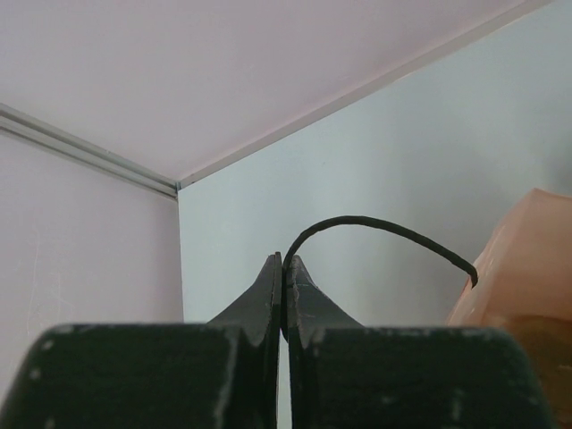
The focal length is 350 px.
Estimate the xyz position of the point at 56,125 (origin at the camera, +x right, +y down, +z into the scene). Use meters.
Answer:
(-0.369, -0.146, 0.549)

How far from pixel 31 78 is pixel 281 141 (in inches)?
14.58

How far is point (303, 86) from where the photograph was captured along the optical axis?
55.4 centimetres

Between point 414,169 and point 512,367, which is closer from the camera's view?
point 512,367

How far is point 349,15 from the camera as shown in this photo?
453 mm

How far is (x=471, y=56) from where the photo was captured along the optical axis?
0.48 metres

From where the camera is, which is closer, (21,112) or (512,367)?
(512,367)

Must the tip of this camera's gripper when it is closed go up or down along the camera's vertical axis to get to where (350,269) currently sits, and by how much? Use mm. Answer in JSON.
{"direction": "down", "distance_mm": 56}

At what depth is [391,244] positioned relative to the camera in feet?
1.55

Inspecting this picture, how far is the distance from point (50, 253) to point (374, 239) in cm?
47.3

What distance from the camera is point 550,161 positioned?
0.40 m

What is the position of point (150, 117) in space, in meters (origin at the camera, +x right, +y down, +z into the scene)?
(-0.226, -0.163, 0.566)

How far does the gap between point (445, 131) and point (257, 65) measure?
28.0cm

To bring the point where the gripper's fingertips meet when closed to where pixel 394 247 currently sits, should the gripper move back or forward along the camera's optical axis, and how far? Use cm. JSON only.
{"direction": "forward", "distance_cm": 32.0}

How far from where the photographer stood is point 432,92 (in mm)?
497

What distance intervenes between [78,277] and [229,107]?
357 millimetres

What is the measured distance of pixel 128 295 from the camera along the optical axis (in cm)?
59.6

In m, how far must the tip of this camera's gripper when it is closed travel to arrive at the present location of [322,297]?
0.06

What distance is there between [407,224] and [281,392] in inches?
16.82

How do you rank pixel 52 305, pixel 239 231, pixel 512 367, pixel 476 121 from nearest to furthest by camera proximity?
pixel 512 367 < pixel 476 121 < pixel 52 305 < pixel 239 231

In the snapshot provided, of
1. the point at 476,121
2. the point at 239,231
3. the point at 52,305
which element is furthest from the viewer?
the point at 239,231

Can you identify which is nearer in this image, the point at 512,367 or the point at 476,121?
the point at 512,367

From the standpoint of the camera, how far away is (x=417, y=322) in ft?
1.41

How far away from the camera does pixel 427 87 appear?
0.50m

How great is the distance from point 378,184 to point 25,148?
21.19 inches

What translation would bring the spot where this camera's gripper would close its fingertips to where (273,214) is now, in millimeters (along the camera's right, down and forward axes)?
(-24, -23, 437)

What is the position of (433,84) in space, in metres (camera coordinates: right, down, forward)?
(0.207, -0.192, 0.499)
